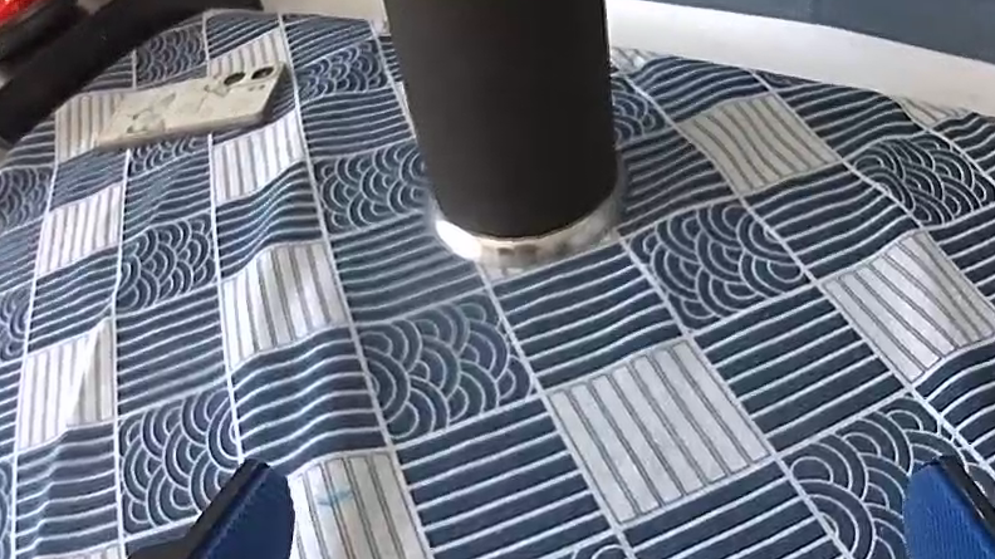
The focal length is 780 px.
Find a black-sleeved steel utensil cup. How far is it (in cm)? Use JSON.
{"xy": [503, 53], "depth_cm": 33.1}
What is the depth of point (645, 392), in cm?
34.3
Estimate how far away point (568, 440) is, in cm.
32.9
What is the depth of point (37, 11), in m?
0.552
